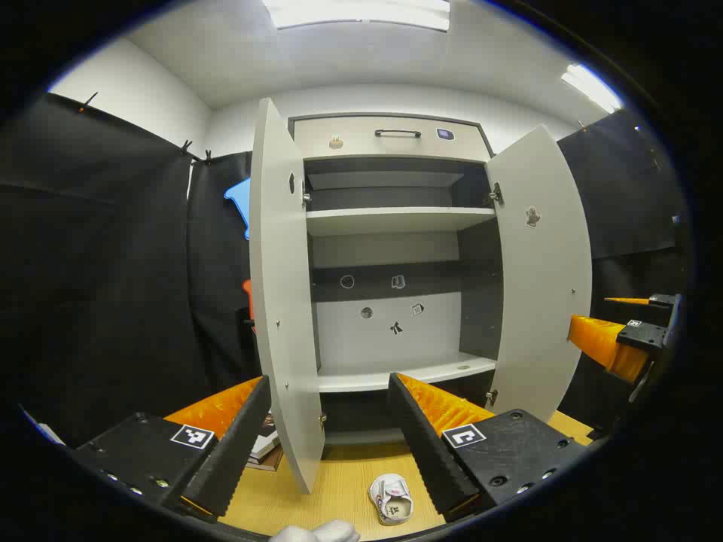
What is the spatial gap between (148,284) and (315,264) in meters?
0.636

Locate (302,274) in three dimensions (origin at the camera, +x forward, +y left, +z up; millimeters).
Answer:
(426, 107, -7)

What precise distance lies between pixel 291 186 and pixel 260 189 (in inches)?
5.80

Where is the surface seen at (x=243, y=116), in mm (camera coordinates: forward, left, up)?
(1226, 798, 1272)

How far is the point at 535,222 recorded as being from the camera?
386mm

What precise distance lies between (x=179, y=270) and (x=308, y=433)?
869 millimetres

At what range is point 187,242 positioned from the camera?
865 mm

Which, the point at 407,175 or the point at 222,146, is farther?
the point at 222,146

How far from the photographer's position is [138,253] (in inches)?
22.78

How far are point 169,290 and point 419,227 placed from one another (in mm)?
947

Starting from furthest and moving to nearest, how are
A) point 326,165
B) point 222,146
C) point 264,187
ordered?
point 222,146 → point 326,165 → point 264,187

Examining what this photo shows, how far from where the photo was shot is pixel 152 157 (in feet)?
1.909

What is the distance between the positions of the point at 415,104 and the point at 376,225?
5.487 ft

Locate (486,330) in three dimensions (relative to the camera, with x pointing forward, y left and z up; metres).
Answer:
(0.579, -0.348, -0.182)

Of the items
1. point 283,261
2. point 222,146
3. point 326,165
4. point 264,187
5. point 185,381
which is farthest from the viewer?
point 222,146

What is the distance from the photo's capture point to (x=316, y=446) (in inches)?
15.02

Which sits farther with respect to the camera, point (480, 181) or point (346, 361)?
point (346, 361)

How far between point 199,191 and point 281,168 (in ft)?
2.925

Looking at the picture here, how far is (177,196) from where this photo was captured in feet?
2.525

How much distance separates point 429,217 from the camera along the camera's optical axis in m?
0.559

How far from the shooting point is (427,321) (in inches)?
29.63

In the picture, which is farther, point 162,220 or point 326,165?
point 162,220

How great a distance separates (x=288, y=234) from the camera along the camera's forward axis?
0.350m
